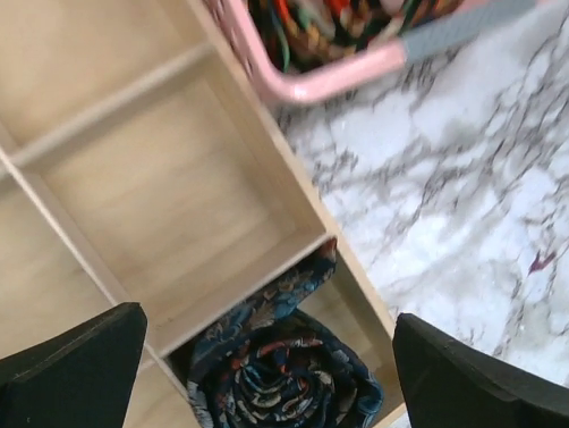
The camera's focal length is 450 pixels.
forward reach from the fingertips to the fabric seen at (x=282, y=396) ... 2.1cm
the pink plastic box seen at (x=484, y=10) distance (gripper tips) ... 18.0cm
the fabric seen at (x=282, y=396) sideways distance from gripper ... 0.8cm to the right
